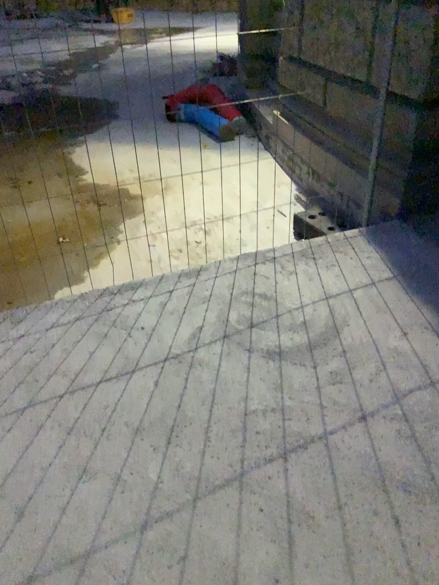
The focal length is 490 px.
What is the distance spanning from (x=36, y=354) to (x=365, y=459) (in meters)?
1.37

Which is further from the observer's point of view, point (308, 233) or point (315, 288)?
point (308, 233)

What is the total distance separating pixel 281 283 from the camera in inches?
94.1

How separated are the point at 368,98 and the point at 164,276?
5.43ft

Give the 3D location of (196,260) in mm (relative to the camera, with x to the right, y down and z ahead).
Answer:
(-140, -164, 3109)

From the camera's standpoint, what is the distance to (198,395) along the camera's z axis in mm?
1812

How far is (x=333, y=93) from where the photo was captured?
3391 mm

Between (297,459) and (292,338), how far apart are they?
599 mm

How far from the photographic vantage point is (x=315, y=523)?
1.39 meters

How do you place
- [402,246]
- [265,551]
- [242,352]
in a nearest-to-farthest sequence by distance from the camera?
[265,551] → [242,352] → [402,246]

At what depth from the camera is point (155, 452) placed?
5.30ft

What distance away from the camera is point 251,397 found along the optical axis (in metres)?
1.79

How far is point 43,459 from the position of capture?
162 cm

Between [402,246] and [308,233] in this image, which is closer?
[402,246]

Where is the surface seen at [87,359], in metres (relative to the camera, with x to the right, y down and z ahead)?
(-0.55, 0.30, 2.02)

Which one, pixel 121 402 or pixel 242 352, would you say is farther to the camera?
pixel 242 352

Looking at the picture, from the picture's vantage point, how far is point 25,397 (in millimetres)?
1858

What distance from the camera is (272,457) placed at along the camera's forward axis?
157 cm

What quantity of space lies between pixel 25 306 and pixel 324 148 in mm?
2377

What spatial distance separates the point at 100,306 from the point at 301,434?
1.17m

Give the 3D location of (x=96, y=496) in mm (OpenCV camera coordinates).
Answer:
(-378, 647, 1497)

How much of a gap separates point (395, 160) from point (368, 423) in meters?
1.80

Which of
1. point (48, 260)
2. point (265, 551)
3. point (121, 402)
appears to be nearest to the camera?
point (265, 551)
